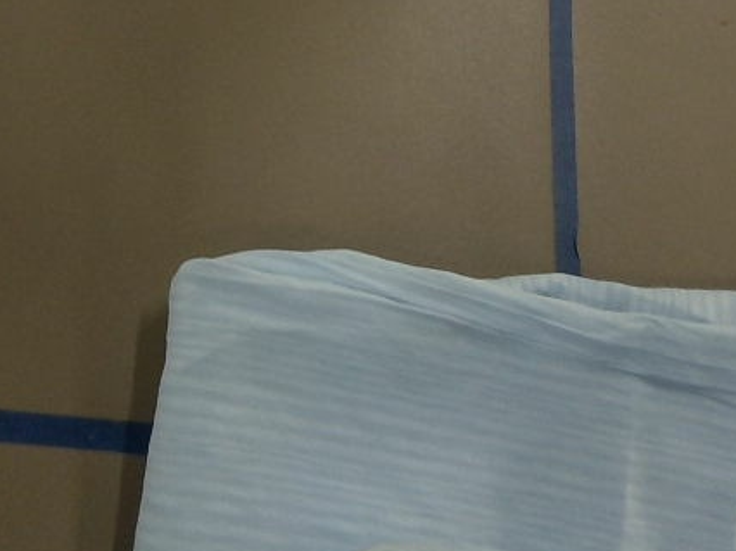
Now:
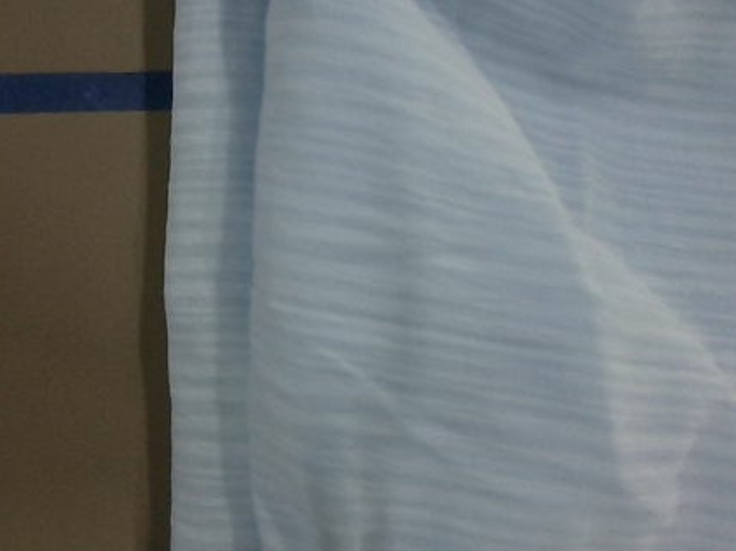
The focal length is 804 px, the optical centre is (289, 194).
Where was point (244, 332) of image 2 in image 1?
out of view
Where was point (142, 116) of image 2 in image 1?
[125, 457]
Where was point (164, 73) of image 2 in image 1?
[147, 425]
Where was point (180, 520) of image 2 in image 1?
out of view
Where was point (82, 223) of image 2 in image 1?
[66, 539]
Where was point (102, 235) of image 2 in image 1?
[79, 550]
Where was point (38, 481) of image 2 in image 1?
out of view
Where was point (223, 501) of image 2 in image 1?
out of view
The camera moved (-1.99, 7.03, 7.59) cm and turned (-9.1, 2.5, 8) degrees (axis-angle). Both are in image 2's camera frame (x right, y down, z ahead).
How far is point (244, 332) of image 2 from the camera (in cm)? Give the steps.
Same point in image 1: out of view, so can't triangulate
Depth ≈ 17.9 cm
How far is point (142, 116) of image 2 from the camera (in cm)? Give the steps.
Same point in image 1: (125, 457)
Lens distortion: small
With the camera's turn undone = (125, 457) rotated by (9.1, -2.5, -8) degrees = (124, 345)
Parallax in y = 345 - 116 = 229 px
Pixels from centre = 345 - 194 = 151 px
Depth = (focal length * move down - pixels from centre * move ahead) / parallax = (804 * 7.03 - 151 * 7.59) / 229 = (5652.12 - 1146.09) / 229 = 4506.03 / 229 = 19.7 cm
